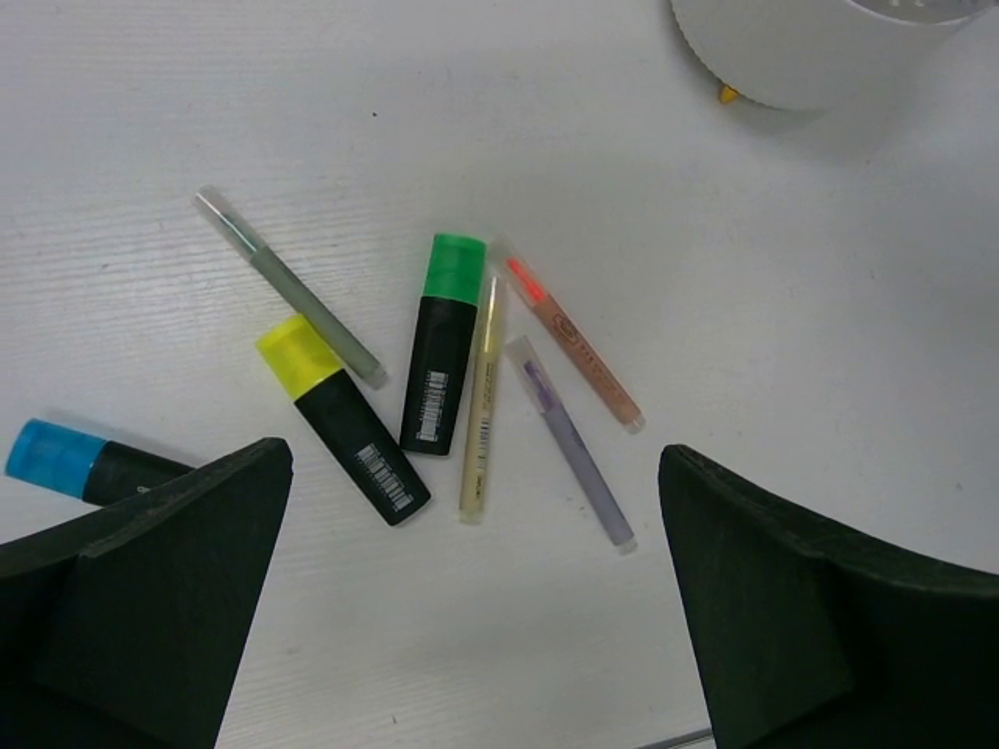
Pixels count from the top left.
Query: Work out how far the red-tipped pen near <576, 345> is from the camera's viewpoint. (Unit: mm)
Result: About 306 mm
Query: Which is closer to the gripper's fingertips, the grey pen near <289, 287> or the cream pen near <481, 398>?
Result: The cream pen
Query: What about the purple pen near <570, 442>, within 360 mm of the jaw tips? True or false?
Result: True
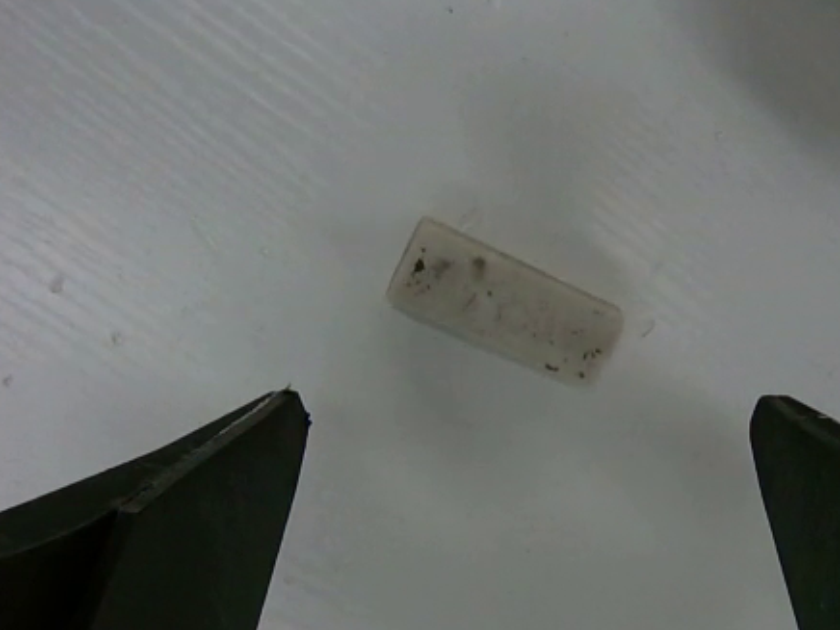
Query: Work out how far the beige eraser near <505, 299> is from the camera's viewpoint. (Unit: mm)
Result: About 179 mm
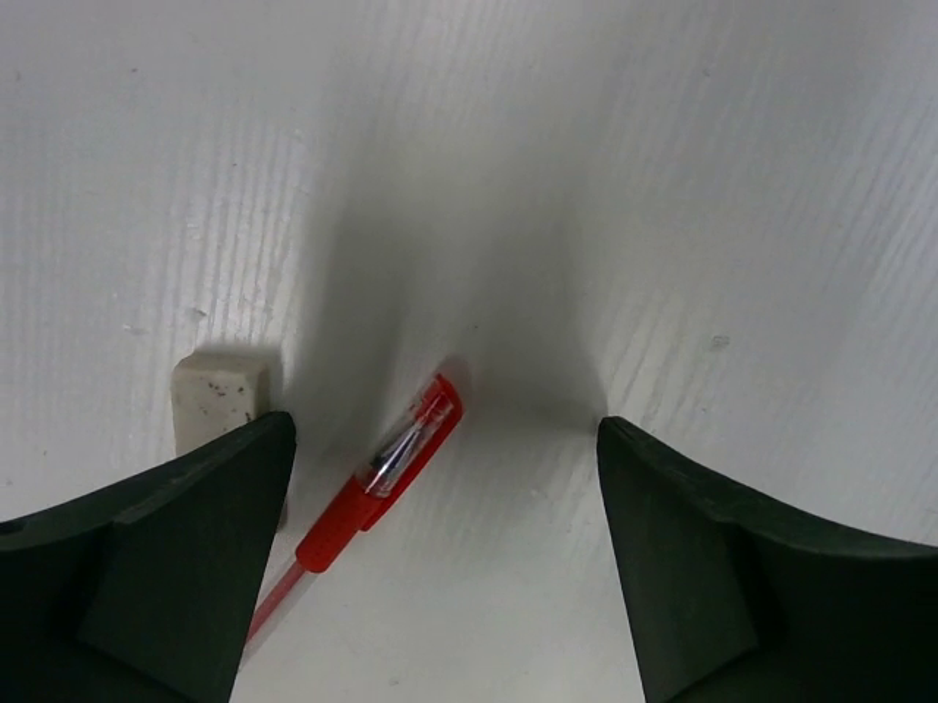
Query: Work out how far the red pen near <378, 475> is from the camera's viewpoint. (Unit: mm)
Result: About 148 mm
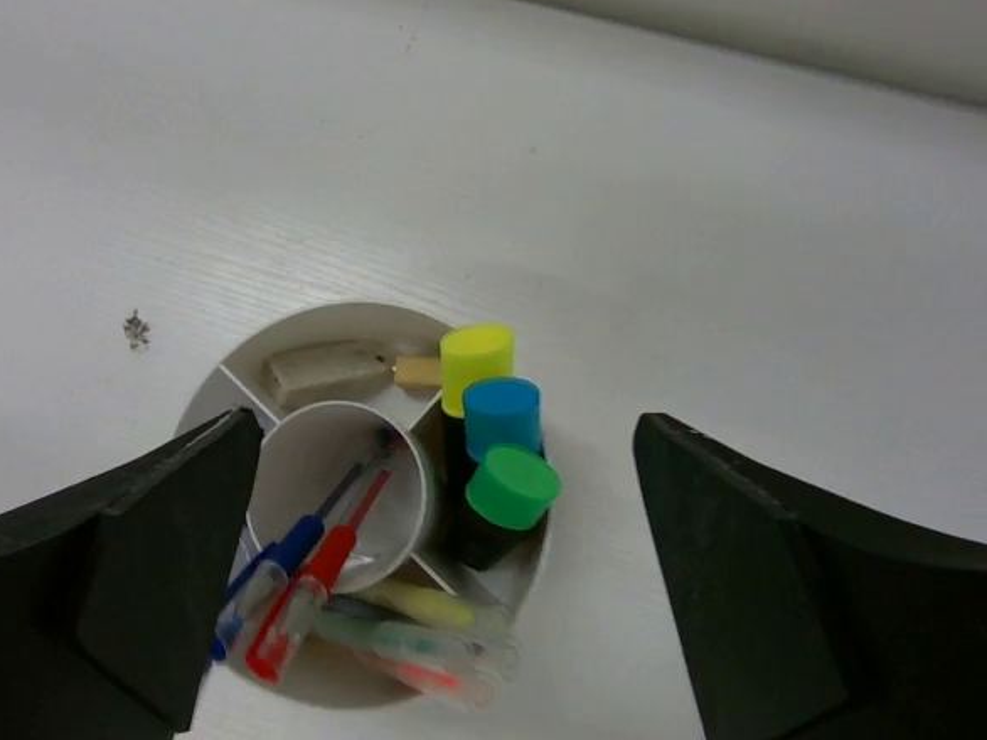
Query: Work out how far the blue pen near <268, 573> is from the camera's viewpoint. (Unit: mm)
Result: About 204 mm
